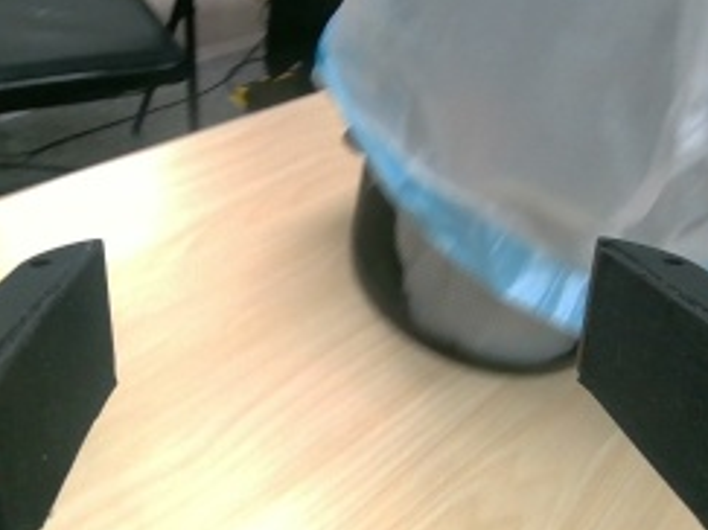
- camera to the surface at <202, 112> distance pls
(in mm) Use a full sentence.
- The surface at <202, 112> lies at roughly 1730 millimeters from the camera.
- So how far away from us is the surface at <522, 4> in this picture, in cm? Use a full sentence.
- In camera coordinates, the surface at <522, 4> has a depth of 23.9 centimeters.
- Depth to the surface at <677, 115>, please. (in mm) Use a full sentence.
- The depth of the surface at <677, 115> is 226 millimeters.
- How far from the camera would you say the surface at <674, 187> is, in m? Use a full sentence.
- The distance between the lens and the surface at <674, 187> is 0.245 meters.
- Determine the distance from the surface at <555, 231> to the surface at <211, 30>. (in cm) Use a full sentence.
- The 3D distance between the surface at <555, 231> and the surface at <211, 30> comes to 195.3 centimeters.
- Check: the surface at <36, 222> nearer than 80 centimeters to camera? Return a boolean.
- true
